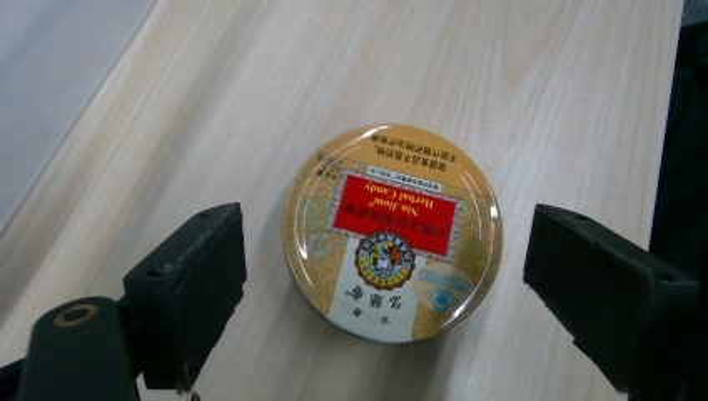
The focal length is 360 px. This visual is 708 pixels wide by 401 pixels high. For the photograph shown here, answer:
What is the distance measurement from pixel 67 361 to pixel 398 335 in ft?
0.26

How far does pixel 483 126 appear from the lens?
6.02 inches

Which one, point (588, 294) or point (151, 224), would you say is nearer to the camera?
point (588, 294)

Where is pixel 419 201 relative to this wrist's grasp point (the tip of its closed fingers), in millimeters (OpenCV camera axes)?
(12, -7, 4)

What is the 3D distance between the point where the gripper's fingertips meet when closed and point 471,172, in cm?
3.5

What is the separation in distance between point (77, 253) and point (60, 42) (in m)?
0.09

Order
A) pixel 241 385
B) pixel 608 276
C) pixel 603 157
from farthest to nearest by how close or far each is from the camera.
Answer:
pixel 603 157 > pixel 241 385 > pixel 608 276

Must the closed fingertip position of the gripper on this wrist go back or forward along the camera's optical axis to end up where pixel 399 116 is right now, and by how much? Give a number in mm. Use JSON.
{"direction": "forward", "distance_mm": 39}

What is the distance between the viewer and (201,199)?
13.9 centimetres

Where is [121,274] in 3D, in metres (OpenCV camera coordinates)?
(-0.085, 0.027, 0.131)

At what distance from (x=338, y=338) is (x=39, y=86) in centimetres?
15.9

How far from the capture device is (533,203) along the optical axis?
0.14m

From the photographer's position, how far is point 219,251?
0.262 ft

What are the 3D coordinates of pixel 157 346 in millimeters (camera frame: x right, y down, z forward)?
(-35, 26, 64)

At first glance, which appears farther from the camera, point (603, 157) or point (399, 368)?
point (603, 157)

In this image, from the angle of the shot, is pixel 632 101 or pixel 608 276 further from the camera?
pixel 632 101

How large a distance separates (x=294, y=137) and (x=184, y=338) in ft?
0.32

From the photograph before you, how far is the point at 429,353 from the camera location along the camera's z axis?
129mm

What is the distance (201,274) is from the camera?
0.236 ft

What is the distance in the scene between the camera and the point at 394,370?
127 millimetres

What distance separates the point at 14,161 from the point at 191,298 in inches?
5.06

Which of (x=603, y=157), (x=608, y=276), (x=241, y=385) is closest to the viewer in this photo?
(x=608, y=276)

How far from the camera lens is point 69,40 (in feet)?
0.51

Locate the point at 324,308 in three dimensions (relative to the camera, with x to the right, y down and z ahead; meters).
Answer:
(-0.009, 0.032, 0.107)

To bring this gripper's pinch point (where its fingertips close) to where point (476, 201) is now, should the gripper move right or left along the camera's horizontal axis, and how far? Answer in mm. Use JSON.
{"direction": "right", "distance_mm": 30}

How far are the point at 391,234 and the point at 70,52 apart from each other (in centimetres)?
15.7

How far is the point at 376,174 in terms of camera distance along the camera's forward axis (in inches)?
4.70
